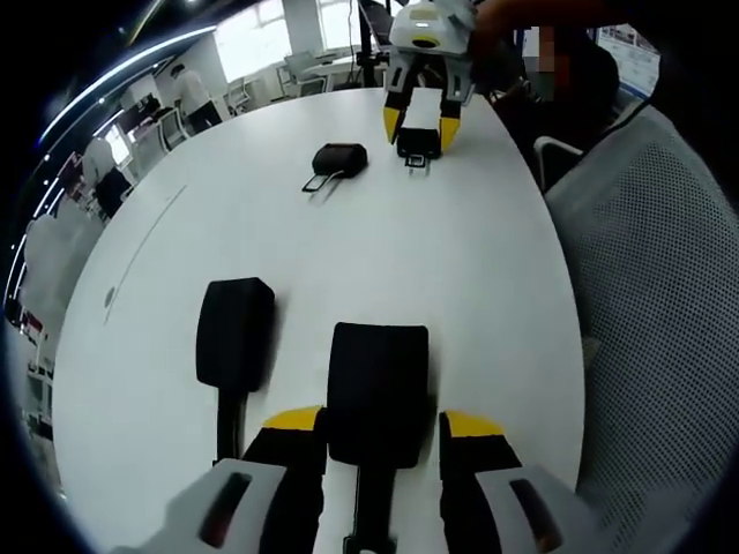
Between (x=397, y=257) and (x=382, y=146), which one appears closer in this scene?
(x=397, y=257)

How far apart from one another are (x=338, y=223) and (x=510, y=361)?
17.1 cm

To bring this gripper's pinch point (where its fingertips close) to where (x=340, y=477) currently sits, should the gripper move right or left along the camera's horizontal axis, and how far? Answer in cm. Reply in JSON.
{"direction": "left", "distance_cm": 2.7}

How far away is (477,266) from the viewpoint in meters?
0.172

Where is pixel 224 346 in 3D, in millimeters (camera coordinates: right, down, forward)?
(-96, 33, 126)

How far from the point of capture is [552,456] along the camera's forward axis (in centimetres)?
10.1

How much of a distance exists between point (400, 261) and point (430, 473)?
0.144 m

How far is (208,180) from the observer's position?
0.930 ft

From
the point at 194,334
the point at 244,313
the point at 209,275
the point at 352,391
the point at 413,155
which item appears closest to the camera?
the point at 352,391

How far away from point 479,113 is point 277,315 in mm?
462

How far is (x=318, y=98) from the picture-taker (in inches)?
17.17

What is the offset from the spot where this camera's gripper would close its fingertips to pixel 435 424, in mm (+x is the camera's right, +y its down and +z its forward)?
(27, 16, 8)

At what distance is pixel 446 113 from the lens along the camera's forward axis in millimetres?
211

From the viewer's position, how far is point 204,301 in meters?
0.137

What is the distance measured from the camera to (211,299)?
0.449 feet

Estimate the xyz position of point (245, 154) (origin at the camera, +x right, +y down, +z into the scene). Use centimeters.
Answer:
(-22.3, -22.7, 30.8)

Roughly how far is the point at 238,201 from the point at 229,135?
34.0cm

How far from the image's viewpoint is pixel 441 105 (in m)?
0.209

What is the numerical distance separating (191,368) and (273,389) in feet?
0.270

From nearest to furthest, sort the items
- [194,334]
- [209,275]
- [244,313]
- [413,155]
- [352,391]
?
[352,391], [244,313], [194,334], [209,275], [413,155]

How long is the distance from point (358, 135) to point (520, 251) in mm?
260

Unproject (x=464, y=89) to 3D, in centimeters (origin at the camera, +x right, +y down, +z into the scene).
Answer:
(9.1, -22.3, 18.7)

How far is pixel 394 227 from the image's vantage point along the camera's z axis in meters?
0.195

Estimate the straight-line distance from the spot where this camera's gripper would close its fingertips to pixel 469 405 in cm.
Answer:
5.0

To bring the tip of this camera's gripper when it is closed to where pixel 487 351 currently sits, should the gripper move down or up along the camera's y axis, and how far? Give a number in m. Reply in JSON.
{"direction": "up", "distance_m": 0.022}

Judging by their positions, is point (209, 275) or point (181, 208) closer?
point (209, 275)

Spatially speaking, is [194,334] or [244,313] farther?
[194,334]
